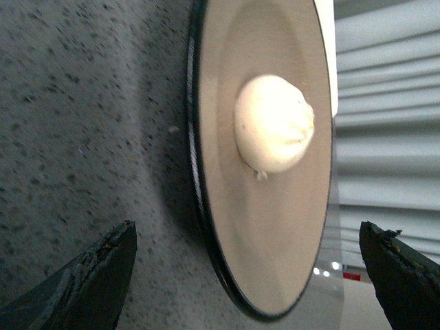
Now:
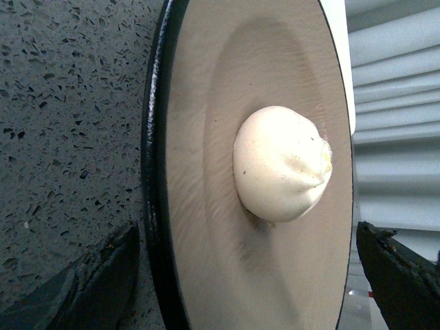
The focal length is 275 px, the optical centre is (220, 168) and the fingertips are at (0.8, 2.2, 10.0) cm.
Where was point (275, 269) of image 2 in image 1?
[264, 214]
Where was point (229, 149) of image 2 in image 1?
[231, 108]
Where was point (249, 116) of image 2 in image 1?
[247, 82]
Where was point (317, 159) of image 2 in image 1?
[302, 117]
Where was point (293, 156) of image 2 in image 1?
[283, 114]
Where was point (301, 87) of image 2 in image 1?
[291, 63]
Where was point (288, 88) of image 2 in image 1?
[279, 63]
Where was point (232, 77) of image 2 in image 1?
[234, 48]
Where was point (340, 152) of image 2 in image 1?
[322, 125]
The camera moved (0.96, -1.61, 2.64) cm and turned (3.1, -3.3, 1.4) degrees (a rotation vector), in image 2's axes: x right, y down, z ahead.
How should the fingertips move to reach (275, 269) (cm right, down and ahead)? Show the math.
Match in image 1: (264, 214)
Lens distortion: small
Corrected for the turn = (264, 214) rotated by (-3.1, 3.3, -1.4) degrees = (282, 229)
Parallax in y = 229 - 269 = -40 px
Pixels from centre = 229 - 168 = 61 px
Depth = (focal length * move down - pixels from centre * move ahead) / parallax = (275 * (-1.61) - 61 * 2.64) / (-40) = (-442.75 - 161.04) / (-40) = -603.79 / (-40) = 15.1 cm
Right of the camera = (x - centre x) * depth / focal length = (275 - 220) * 15.1 / 275 = 3.0 cm
Down from the camera = (y - centre y) * depth / focal length = (269 - 168) * 15.1 / 275 = 5.5 cm
Offset = (right, down, depth) - fingertips = (3.0, 5.5, 15.1) - (0.8, 2.2, 10.0) = (2.2, 3.3, 5.1) cm
If I closed now, would that point be between the fingertips? no
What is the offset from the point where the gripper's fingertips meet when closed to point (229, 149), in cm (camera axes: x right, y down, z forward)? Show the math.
Match in image 1: (231, 108)
Lens distortion: small
Corrected for the turn = (231, 108) rotated by (-3.1, 3.3, -1.4) degrees = (245, 123)
Parallax in y = 123 - 149 = -26 px
Pixels from centre = 123 - 168 = -45 px
Depth = (focal length * move down - pixels from centre * move ahead) / parallax = (275 * (-1.61) - (-45) * 2.64) / (-26) = (-442.75 - (-118.8)) / (-26) = -323.95 / (-26) = 12.5 cm
Right of the camera = (x - centre x) * depth / focal length = (229 - 220) * 12.5 / 275 = 0.4 cm
Down from the camera = (y - centre y) * depth / focal length = (149 - 168) * 12.5 / 275 = -0.9 cm
Offset = (right, down, depth) - fingertips = (0.4, -0.9, 12.5) - (0.8, 2.2, 10.0) = (-0.4, -3.1, 2.5) cm
If I closed now, would that point be between the fingertips? no
